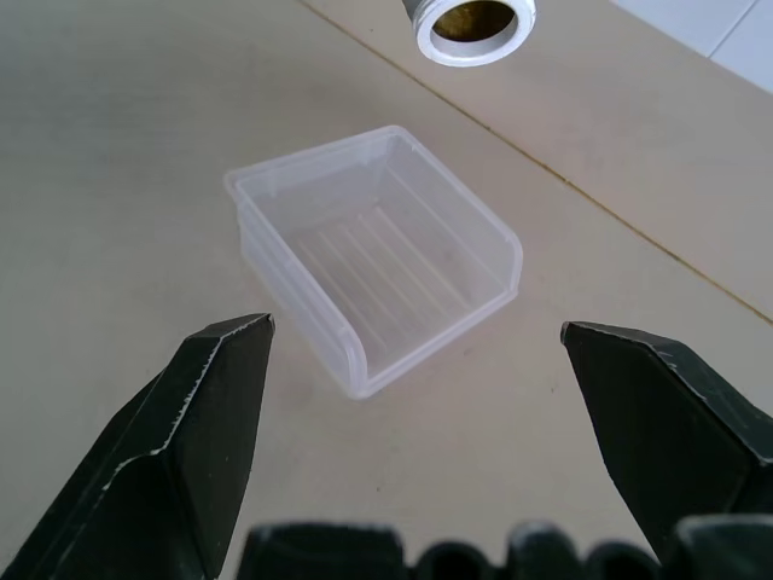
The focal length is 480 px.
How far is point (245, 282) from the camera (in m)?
0.223
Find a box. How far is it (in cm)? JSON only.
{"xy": [381, 260], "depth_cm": 25.3}
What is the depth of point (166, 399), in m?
0.063
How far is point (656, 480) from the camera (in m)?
0.072
